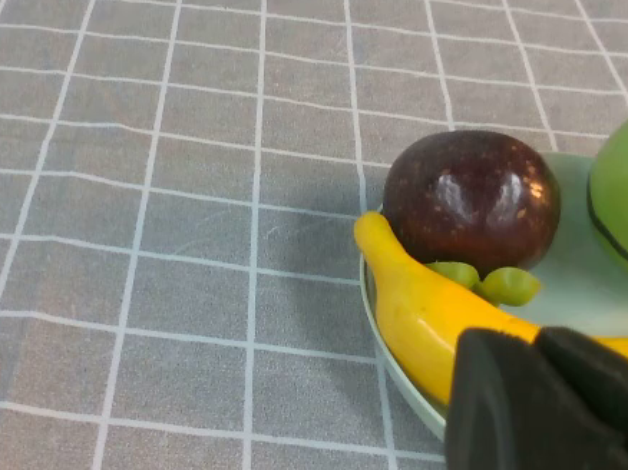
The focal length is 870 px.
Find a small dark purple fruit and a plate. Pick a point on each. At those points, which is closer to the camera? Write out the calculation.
Small dark purple fruit: at (472, 197), depth ~ 30.7 cm
Plate: at (590, 297), depth ~ 34.4 cm
Depths: 30.7 < 34.4
Closer to the camera: small dark purple fruit
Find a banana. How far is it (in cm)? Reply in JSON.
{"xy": [423, 311], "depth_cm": 28.6}
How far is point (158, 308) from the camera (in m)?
0.33
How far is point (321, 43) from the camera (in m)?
0.47
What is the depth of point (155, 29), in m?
0.47
